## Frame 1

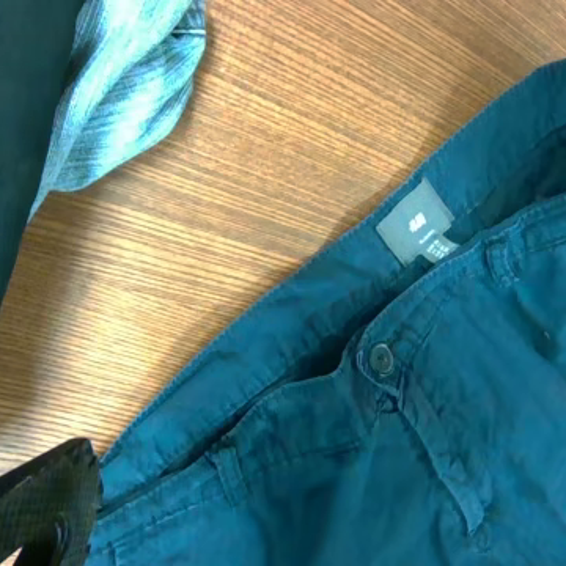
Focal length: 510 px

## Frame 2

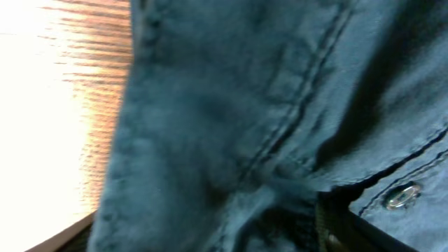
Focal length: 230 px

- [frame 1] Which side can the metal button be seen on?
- right
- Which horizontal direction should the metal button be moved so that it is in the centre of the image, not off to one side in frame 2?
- left
